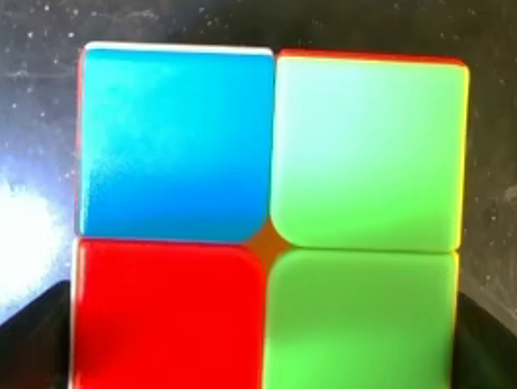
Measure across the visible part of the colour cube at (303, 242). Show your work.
True span: about 4.9 cm
Opposite edges: (80, 235), (458, 248)
Apparent span = sqrt((458 - 80)^2 + (248 - 235)^2) = 378 px
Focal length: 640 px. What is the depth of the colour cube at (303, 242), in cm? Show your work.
Depth = focal length * true span / apparent span = 640 * 4.9 / 378 = 8.3 cm
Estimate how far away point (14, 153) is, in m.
0.132
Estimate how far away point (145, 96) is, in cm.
8.1
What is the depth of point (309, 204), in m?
0.082
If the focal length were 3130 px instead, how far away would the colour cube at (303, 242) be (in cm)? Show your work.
Depth = focal length * true span / apparent span = 3130 * 4.9 / 378 = 40.6 cm
